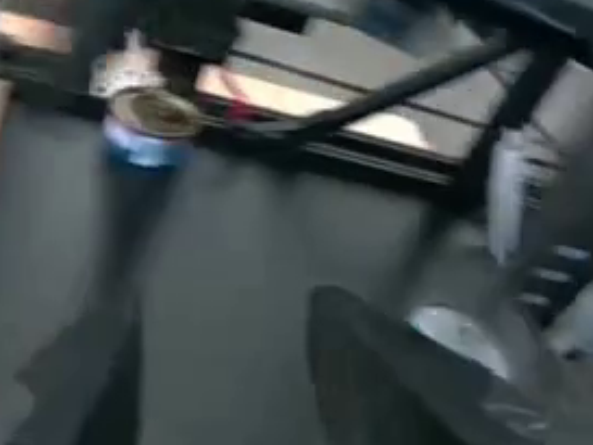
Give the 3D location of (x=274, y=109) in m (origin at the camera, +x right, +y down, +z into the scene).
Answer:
(-0.029, -0.136, 0.853)

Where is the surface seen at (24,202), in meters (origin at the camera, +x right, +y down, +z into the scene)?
(-0.232, -0.016, 0.573)

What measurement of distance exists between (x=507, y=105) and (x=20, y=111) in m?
0.524

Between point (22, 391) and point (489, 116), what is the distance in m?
0.817

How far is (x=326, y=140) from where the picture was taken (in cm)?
85.1

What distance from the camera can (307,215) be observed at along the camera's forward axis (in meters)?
0.732

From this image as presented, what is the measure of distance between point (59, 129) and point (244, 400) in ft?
1.106

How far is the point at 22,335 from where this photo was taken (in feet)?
1.559

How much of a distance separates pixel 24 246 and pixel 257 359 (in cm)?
20.4

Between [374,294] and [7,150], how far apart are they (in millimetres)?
365

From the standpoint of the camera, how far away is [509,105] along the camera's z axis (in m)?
0.818

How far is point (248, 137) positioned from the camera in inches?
30.58

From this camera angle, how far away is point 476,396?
0.075 metres

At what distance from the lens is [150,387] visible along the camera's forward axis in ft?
1.586

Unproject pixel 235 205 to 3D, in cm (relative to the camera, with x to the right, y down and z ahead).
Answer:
(-6.2, -1.7, 69.4)

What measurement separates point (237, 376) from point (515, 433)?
0.471m

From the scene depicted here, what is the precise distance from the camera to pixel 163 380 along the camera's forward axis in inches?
19.35

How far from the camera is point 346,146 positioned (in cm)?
86.5
